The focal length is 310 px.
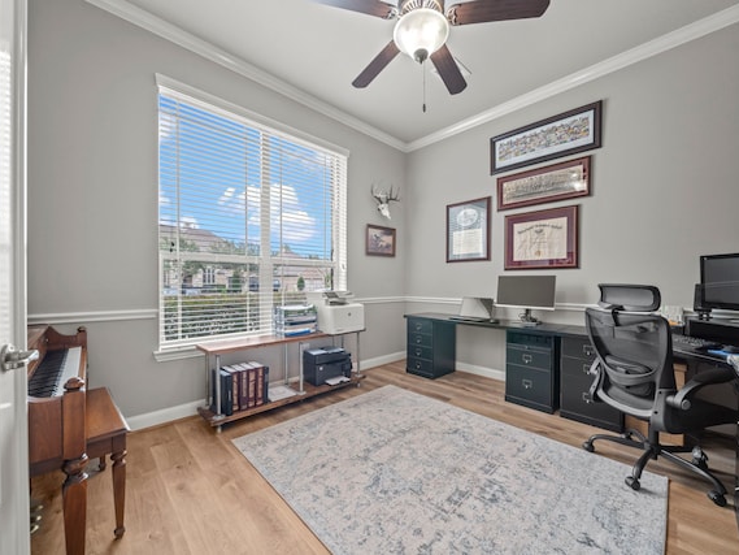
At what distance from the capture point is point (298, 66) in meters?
2.90

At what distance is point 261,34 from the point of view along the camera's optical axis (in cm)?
254

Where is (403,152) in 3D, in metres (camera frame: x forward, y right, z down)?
(4.46, 0.50, -1.78)

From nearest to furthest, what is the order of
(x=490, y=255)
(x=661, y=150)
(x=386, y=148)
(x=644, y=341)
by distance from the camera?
1. (x=644, y=341)
2. (x=661, y=150)
3. (x=490, y=255)
4. (x=386, y=148)

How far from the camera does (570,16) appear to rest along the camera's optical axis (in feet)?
7.29

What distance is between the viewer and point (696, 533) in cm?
138

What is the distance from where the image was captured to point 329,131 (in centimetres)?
360

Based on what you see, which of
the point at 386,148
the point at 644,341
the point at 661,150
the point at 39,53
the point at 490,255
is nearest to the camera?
the point at 644,341

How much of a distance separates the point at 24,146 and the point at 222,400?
208 centimetres

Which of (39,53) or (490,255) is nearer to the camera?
(39,53)

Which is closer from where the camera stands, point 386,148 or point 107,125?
point 107,125

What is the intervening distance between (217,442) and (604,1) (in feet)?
13.4

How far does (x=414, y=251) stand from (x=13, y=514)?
4.00 meters

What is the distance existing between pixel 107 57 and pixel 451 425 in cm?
368

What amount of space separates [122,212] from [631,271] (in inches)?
160

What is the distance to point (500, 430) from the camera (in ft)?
7.69

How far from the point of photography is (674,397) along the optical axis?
5.20 feet

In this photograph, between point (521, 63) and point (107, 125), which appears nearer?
point (107, 125)

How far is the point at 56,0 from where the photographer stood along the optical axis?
6.91ft

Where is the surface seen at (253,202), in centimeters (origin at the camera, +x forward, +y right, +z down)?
(302, -109, -72)

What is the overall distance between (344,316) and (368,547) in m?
1.99

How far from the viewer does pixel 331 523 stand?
1.50m

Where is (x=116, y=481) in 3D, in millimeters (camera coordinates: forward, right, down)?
(1448, -1129, 913)
